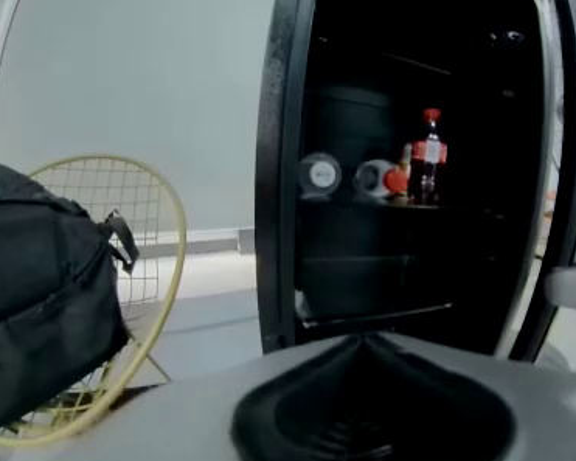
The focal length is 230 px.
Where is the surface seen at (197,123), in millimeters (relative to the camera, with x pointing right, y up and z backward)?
(-289, 322, -695)

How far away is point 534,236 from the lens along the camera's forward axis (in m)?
0.20

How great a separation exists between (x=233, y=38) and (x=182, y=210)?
0.61 meters

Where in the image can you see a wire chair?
(145,235)

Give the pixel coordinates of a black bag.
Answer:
(0,294)

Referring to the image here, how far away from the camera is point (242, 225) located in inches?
32.62

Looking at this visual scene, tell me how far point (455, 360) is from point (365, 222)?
43.4 cm

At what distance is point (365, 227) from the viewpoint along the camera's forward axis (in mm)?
480

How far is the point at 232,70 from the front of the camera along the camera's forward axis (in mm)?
671

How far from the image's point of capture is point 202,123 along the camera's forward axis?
0.70 metres

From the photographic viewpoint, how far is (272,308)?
0.689 ft

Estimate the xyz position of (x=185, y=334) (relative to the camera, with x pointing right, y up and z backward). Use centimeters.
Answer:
(-30.0, -29.1, -65.0)

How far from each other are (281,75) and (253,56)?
677 millimetres

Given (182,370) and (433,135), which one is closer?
(433,135)

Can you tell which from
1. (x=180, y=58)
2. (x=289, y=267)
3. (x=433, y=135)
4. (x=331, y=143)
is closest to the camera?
(x=289, y=267)

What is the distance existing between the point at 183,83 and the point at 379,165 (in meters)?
0.65

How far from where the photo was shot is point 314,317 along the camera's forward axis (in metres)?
0.29

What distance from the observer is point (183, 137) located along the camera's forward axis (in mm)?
694

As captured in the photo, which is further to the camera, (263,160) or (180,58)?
(180,58)
